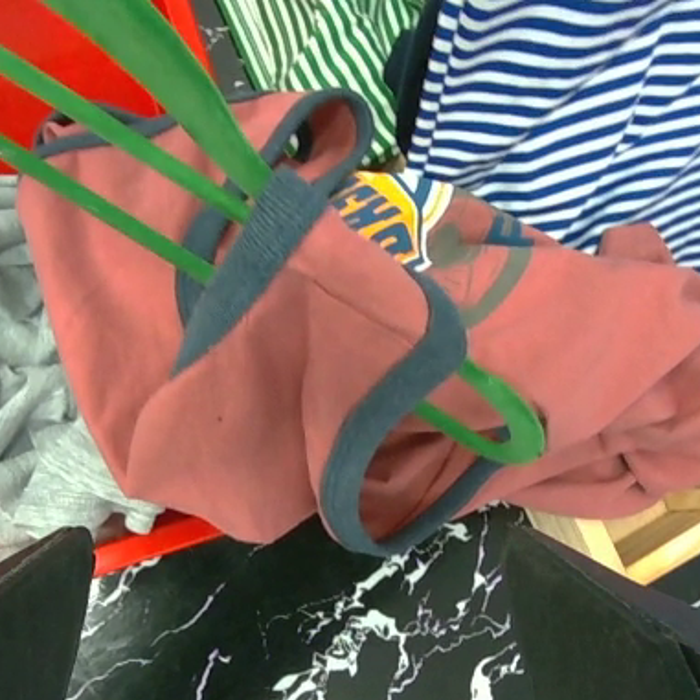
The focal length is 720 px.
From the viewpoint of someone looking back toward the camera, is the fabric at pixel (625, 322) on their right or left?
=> left
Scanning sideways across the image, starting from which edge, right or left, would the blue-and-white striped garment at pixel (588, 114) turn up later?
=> left
